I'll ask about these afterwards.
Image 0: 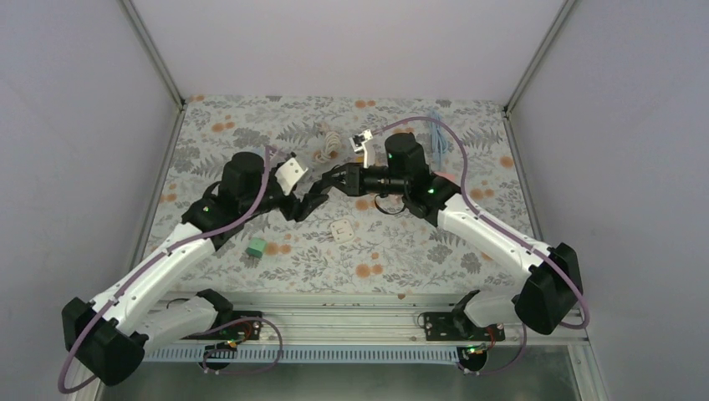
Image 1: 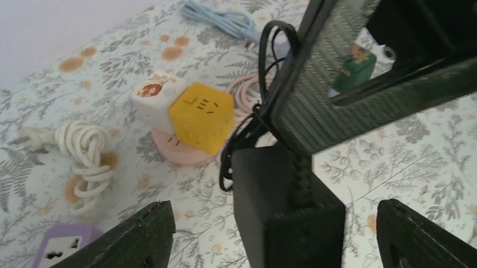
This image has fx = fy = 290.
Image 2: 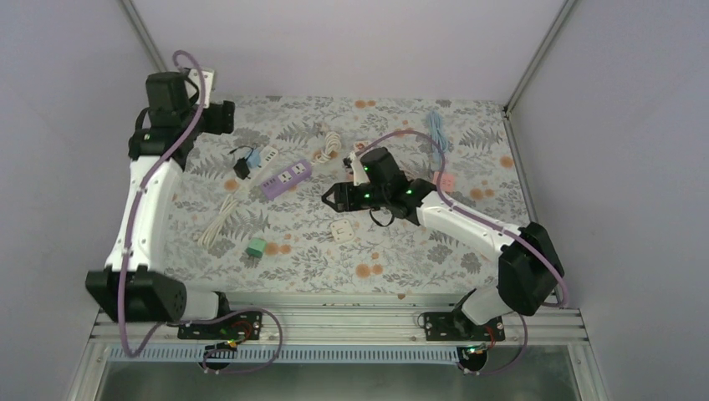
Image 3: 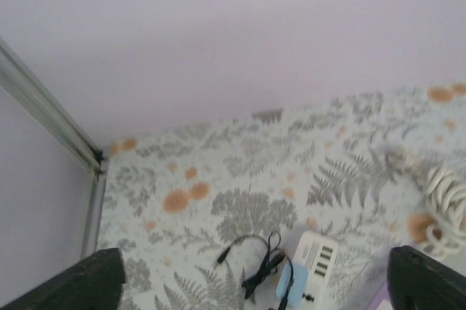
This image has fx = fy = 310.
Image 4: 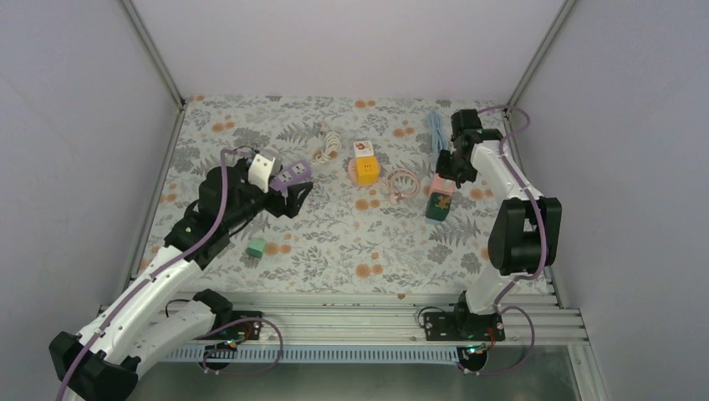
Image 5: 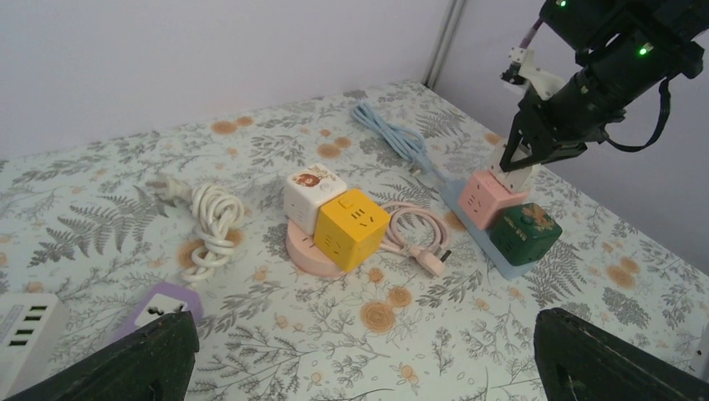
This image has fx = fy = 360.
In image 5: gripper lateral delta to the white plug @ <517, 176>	Right by 200 mm
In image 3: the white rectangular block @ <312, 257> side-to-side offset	Right by 77 mm
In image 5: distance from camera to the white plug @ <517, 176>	463 mm
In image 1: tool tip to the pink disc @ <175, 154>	308 mm
